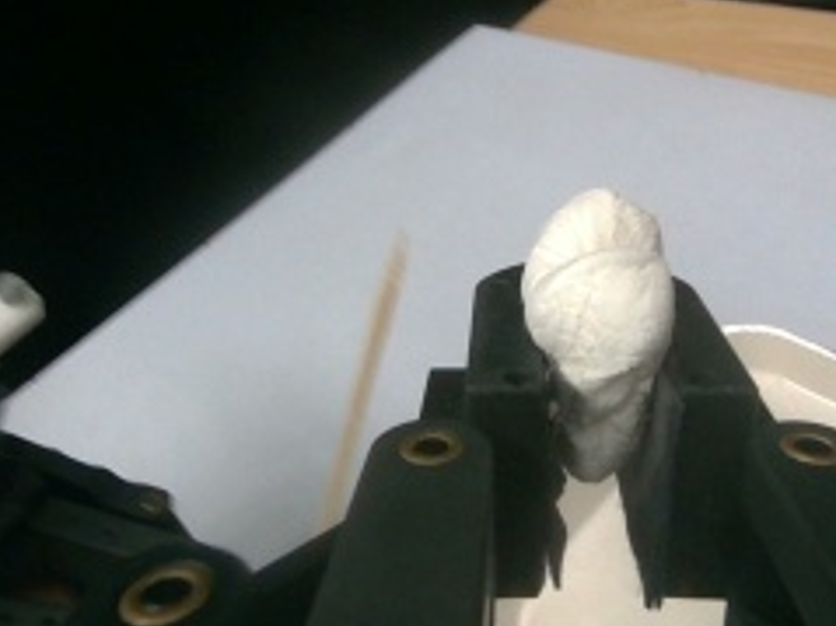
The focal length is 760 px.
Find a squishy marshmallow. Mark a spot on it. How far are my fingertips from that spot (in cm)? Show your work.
Where the fingertips would meet: pixel (562, 348), depth ≈ 11.2 cm
Squishy marshmallow: pixel (603, 306), depth ≈ 8.1 cm
Ahead = object depth - fingertip depth = 8.1 - 11.2 = -3.1 cm
Right of the fingertips ≈ 0.2 cm
Down from the fingertips ≈ -0.7 cm
Distance = √(ahead² + right² + down²) = √((-3.1)² + 0.2² + (-0.7)²) = 3.2 cm
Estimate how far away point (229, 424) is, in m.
0.36
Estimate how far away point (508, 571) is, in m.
0.08
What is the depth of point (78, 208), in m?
0.81
